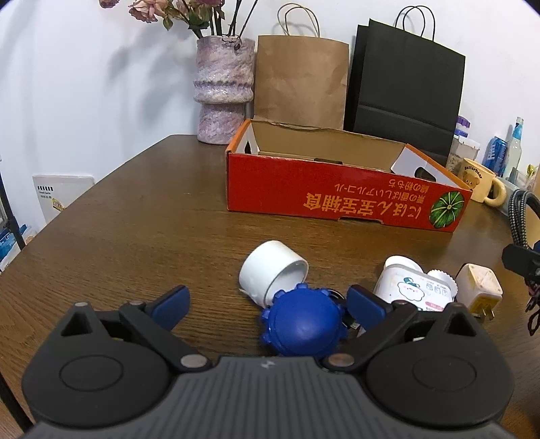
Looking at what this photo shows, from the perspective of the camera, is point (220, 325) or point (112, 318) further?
point (220, 325)

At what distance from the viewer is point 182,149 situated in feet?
1.593

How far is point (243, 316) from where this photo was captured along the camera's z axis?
0.566ft

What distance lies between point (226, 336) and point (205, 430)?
0.419 ft

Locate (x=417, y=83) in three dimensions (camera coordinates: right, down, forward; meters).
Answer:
(0.319, -0.302, 0.406)

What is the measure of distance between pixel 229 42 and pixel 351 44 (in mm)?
296

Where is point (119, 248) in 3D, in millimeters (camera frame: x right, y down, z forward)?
(-147, 23, 218)

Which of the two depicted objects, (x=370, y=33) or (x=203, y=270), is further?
(x=370, y=33)

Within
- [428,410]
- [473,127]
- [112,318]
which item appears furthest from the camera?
[473,127]

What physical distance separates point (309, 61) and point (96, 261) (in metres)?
0.531

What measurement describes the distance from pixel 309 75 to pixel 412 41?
25.2 cm

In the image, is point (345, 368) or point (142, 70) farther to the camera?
point (142, 70)

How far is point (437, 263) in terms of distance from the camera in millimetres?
238

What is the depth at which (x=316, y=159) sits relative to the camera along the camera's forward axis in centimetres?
48.0

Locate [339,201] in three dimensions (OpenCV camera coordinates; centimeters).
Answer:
(8.0, -2.7, 27.8)

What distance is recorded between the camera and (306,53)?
45.0 cm

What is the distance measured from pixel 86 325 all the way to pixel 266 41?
595mm

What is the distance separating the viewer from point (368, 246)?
0.258 m

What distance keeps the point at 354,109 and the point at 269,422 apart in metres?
0.546

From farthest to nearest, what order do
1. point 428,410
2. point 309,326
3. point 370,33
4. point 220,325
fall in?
1. point 370,33
2. point 220,325
3. point 309,326
4. point 428,410

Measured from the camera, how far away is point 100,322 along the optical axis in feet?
0.229

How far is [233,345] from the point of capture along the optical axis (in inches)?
5.93

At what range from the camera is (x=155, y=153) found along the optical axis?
1.520 ft
